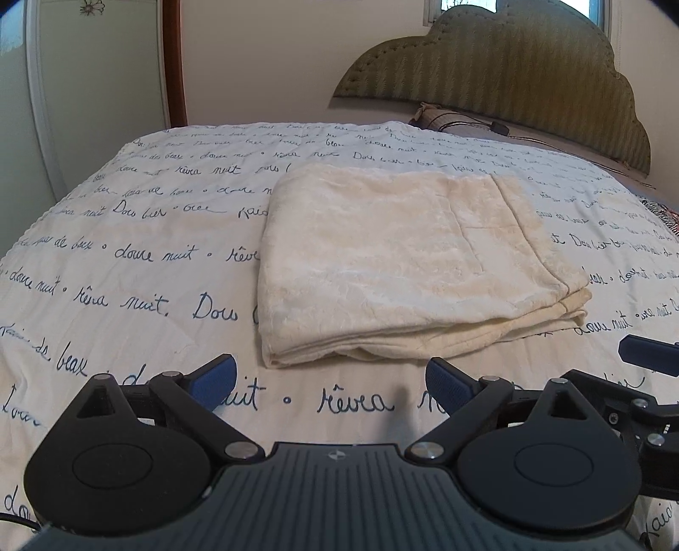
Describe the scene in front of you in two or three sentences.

I'm looking across a bed covered with a sheet printed with handwritten-style words, with a folded piece of fabric lying on it. A padded headboard with a wavy outline stands at the far end, near a window. Parts of black grippers show along the bottom and right edges of my view.

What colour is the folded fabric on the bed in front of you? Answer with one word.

Cream

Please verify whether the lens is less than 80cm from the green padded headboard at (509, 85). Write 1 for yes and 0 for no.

0

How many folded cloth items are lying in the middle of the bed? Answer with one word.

One

